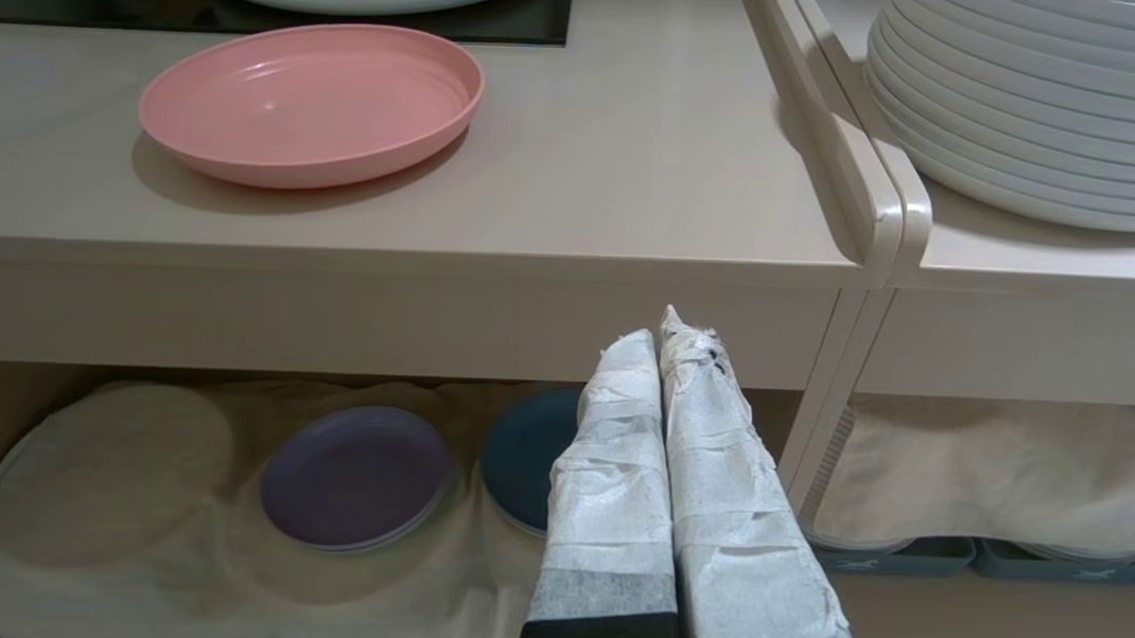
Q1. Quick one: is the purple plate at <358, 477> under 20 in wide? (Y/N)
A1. Y

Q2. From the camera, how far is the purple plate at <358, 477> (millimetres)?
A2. The camera is 747 mm from the purple plate at <358, 477>.

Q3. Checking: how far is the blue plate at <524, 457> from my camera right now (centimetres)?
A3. 75.2 cm from the camera.

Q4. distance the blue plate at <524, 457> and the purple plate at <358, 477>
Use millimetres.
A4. Approximately 183 mm.

